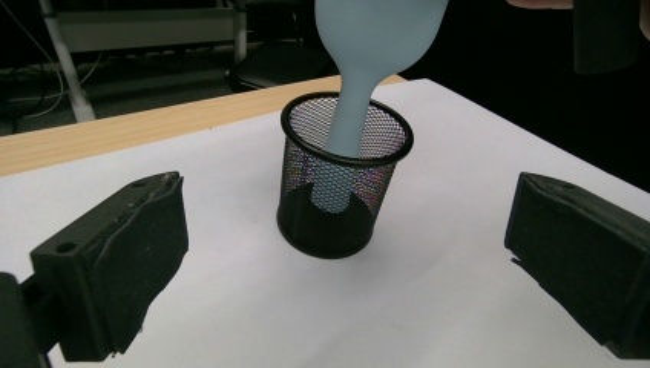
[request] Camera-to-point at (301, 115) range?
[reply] 24.7 cm
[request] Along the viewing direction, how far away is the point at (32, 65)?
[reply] 151.1 cm
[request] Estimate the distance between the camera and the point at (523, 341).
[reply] 23.2 cm
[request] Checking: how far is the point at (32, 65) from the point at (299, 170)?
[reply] 192.3 cm
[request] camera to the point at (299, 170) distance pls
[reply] 21.8 cm
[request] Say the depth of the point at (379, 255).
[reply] 27.0 cm
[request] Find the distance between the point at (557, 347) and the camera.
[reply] 23.2 cm
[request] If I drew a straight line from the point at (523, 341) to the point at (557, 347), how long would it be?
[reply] 2.4 cm
